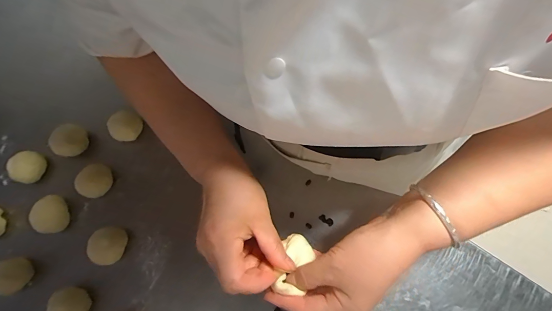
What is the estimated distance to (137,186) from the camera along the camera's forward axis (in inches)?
20.74

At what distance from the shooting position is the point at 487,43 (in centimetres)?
15.3

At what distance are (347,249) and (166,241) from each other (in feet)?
1.096

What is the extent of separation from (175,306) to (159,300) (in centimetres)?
2.6

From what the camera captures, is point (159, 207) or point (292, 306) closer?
point (292, 306)

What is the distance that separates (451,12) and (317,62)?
0.244 feet

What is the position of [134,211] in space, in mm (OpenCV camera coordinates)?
(-232, 92, 511)

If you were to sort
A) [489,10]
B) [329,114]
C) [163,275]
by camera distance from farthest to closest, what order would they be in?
[163,275] → [329,114] → [489,10]

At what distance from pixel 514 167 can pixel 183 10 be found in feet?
0.904

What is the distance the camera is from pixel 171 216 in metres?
0.514

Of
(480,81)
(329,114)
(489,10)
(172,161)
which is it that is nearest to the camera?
(489,10)

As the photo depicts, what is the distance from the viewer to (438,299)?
45.6 centimetres

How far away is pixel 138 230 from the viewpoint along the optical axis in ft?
1.643

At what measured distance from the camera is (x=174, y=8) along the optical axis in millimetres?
190

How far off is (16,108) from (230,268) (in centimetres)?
92.6

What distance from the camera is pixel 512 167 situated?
24.0 centimetres

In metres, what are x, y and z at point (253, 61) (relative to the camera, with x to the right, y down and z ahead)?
(-0.014, -0.060, 0.194)

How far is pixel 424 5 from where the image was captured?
0.482 ft

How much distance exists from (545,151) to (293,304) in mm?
249

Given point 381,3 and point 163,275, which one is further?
point 163,275

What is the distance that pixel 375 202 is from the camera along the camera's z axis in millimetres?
545

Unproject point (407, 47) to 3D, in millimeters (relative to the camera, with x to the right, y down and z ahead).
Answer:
(73, -59, 163)

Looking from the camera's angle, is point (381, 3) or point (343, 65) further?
point (343, 65)
